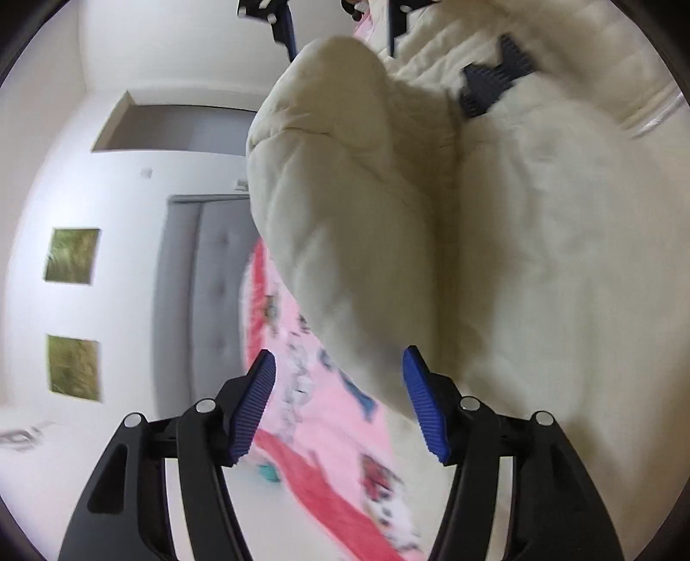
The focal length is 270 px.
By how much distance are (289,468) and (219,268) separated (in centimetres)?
114.4

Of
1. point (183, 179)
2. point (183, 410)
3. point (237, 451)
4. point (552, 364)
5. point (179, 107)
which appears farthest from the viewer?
point (179, 107)

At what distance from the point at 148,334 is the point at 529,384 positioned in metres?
1.76

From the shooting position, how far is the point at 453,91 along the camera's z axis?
16.4cm

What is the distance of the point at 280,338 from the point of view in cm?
75.1

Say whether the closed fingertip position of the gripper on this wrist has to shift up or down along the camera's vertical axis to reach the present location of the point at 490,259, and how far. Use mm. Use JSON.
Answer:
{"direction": "up", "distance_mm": 53}

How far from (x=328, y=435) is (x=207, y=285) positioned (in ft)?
4.10

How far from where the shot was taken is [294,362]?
0.62 m

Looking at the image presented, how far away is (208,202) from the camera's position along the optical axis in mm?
1483

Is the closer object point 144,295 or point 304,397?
point 304,397

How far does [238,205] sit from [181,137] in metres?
1.58

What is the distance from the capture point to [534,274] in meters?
0.12

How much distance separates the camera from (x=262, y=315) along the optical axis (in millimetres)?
1030

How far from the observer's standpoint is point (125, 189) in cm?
135.3

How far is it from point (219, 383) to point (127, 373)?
667 mm

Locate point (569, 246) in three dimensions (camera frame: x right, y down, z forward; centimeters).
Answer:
(11.5, -2.2, 9.7)

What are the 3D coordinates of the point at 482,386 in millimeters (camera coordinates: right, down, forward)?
(80, 56, 131)

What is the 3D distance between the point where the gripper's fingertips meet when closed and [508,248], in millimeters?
112

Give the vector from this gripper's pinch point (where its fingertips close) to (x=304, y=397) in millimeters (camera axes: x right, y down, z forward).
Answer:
(-83, 198, 411)

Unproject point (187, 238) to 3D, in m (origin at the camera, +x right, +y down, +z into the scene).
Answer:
(-0.952, -0.317, 1.411)

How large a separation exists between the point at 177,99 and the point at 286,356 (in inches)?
112.38

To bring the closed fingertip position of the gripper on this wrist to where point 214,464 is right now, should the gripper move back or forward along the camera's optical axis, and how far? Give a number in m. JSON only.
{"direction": "back", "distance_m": 0.079}

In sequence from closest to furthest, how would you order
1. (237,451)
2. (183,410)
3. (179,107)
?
(237,451), (183,410), (179,107)

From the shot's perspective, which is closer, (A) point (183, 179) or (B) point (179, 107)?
(A) point (183, 179)

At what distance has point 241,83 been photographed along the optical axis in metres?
1.89

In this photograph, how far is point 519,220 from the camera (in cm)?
12.8

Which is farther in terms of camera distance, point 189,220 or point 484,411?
point 189,220
